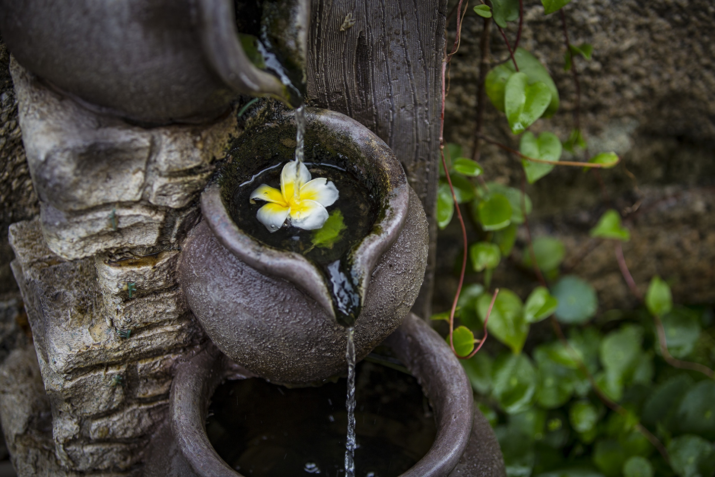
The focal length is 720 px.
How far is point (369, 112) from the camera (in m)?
0.679
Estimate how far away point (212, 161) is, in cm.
59.5
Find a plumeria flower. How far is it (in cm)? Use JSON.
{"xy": [295, 202], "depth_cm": 60.3}
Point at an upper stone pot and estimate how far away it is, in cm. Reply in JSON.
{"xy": [291, 284], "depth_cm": 56.3}
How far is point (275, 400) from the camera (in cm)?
71.9
